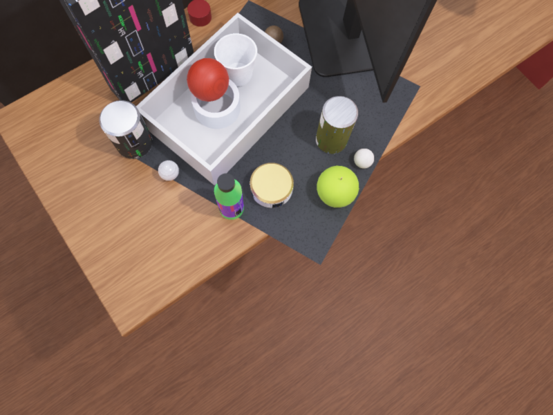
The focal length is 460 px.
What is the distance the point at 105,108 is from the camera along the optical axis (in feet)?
2.757

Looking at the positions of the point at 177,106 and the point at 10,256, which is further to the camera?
the point at 10,256

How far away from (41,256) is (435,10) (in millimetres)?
1354

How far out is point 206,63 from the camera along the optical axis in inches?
33.79

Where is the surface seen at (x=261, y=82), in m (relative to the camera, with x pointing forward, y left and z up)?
(0.990, 0.032, 0.270)

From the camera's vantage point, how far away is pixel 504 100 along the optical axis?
170.8 cm

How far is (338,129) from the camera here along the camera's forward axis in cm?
84.0

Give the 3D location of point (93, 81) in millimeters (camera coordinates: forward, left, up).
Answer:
(983, 393, 271)

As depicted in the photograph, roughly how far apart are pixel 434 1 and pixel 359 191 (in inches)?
15.80

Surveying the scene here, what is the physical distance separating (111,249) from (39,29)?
2.088ft

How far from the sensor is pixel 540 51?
1627mm

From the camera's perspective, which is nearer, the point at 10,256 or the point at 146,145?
the point at 146,145

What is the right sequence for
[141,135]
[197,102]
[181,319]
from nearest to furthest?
[141,135] → [197,102] → [181,319]

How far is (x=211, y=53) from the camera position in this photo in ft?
3.158

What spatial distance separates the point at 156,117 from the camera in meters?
0.953

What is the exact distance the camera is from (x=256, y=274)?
1.482m

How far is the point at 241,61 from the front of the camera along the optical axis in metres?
0.982

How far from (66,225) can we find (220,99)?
1.315ft

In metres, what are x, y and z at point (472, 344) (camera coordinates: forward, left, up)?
(1.434, -0.615, -0.431)

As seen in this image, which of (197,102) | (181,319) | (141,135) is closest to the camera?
(141,135)

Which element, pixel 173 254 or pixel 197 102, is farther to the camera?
pixel 197 102

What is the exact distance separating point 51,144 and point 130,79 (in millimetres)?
214

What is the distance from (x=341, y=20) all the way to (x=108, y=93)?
21.30 inches
